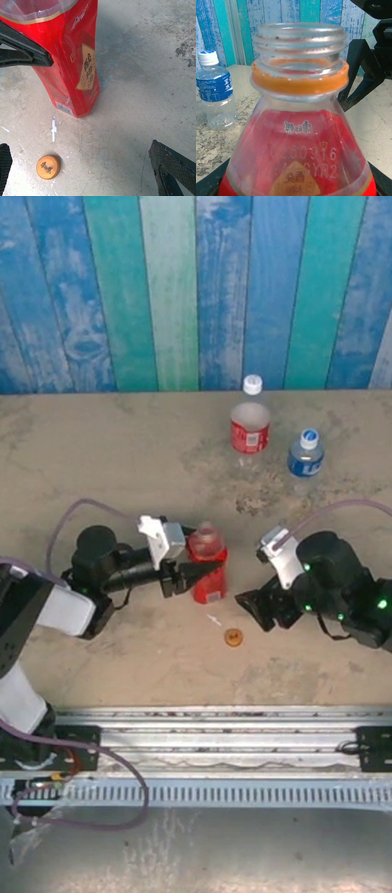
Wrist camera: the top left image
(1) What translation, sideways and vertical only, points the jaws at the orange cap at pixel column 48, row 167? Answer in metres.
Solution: 0.040 m left; 0.102 m down
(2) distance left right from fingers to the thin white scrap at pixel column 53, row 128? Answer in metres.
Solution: 0.038 m left
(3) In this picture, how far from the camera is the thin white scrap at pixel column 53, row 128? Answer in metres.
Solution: 0.235 m
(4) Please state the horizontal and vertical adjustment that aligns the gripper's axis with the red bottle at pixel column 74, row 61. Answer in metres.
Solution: 0.005 m left; 0.042 m up
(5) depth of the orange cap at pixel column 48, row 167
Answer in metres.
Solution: 0.205 m
